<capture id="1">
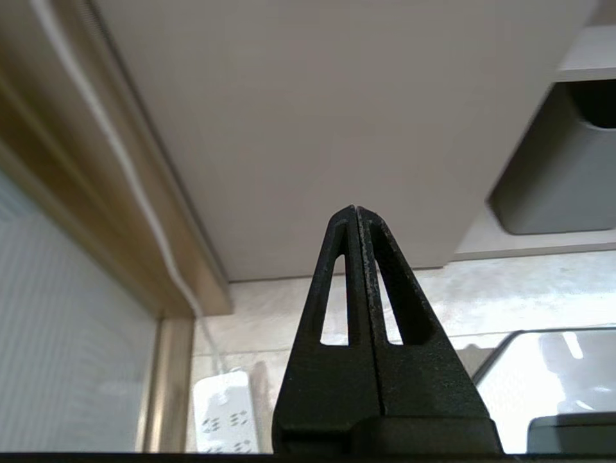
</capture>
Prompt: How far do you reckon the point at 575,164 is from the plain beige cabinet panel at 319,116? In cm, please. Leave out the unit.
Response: 39.2

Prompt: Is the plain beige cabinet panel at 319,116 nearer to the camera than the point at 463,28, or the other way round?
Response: point at 463,28

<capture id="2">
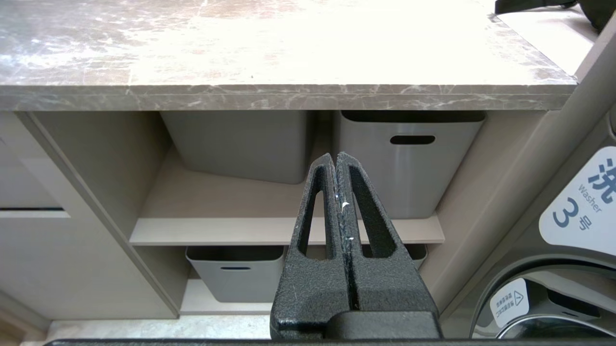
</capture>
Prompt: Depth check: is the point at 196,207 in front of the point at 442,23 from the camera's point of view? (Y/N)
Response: N

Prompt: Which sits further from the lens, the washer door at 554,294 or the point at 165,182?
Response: point at 165,182

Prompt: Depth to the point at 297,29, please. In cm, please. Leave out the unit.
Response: 48.3

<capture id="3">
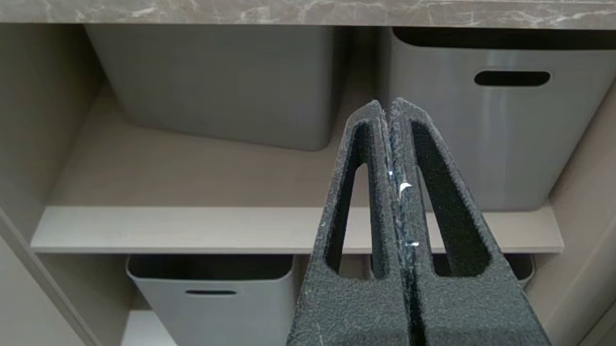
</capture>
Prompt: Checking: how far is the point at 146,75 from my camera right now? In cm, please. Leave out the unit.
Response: 74.8

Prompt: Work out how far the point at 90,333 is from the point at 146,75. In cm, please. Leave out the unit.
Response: 45.3

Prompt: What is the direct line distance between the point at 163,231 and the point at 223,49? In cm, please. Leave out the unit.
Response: 26.1

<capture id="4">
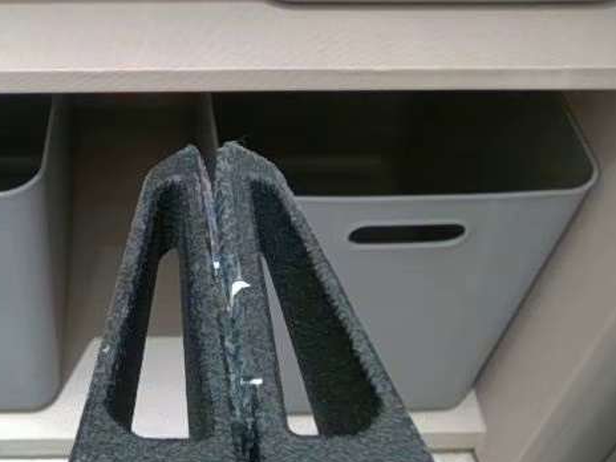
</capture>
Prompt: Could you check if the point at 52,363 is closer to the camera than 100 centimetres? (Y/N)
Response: Y

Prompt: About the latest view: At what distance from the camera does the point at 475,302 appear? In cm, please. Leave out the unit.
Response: 71.4

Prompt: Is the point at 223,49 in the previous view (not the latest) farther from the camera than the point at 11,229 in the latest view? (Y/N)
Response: Y

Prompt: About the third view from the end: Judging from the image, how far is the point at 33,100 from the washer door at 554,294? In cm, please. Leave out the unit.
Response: 71.5

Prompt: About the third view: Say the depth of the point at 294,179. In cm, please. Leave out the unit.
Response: 78.9

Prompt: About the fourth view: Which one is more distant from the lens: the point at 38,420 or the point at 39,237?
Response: point at 38,420

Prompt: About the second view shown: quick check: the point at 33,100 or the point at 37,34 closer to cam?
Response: point at 33,100

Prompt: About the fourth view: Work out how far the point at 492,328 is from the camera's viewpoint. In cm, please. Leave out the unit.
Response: 75.4

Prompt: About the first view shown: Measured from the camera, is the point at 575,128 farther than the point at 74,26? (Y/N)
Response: Y

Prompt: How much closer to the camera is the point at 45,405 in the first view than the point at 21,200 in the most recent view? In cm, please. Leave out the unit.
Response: 13.2

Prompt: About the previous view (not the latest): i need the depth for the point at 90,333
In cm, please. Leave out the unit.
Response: 91.3

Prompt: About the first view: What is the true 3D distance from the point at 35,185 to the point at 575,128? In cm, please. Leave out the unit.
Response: 62.1

